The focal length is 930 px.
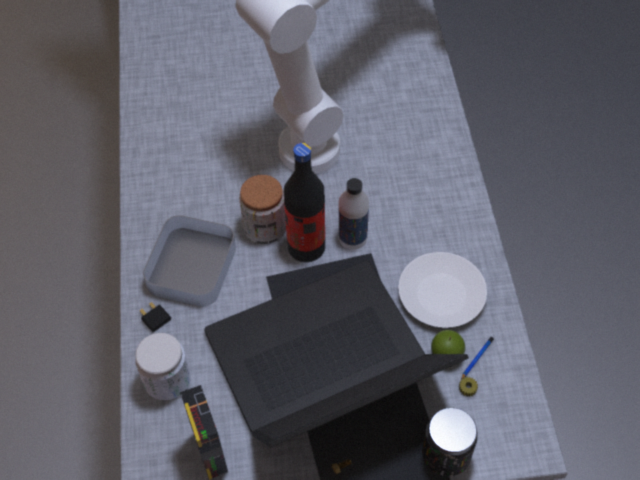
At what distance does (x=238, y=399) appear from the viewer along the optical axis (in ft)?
5.422

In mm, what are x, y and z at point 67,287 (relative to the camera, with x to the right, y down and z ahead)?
(-738, 139, 2707)

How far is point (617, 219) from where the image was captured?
281.9 centimetres

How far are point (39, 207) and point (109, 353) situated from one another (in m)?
0.582

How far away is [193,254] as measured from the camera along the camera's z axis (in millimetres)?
1842

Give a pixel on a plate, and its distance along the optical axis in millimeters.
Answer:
(442, 289), 1787 millimeters

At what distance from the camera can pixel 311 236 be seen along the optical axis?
5.773ft

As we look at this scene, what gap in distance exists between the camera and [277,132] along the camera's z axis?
6.638ft

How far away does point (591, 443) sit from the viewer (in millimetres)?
2417

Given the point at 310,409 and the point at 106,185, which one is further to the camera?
the point at 106,185

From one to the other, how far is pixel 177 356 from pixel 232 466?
0.212 meters

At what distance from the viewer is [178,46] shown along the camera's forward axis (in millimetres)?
2177

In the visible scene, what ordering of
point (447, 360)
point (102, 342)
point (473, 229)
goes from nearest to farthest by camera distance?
point (447, 360) → point (473, 229) → point (102, 342)

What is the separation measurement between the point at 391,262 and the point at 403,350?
203mm

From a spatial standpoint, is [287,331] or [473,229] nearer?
[287,331]

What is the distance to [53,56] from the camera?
3.245 m

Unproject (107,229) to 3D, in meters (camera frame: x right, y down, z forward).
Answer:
(-0.648, -0.032, 2.823)

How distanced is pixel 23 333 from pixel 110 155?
2.198 feet
